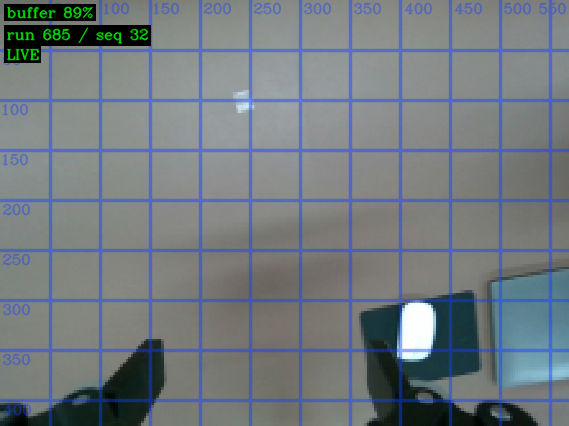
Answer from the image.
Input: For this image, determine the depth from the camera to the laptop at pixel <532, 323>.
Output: 61.3 cm.
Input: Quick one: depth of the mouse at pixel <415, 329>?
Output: 59.4 cm.
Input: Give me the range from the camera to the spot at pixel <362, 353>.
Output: 62.1 cm.
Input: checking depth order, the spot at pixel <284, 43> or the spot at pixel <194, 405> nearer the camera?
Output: The spot at pixel <284, 43>.
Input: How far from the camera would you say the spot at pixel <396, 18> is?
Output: 51.7 cm.
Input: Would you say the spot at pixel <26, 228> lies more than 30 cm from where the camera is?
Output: Yes.
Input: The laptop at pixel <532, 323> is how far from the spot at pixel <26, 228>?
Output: 88.9 cm.
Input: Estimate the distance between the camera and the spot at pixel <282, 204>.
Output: 56.7 cm.
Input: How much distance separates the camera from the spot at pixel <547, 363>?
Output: 63.0 cm.
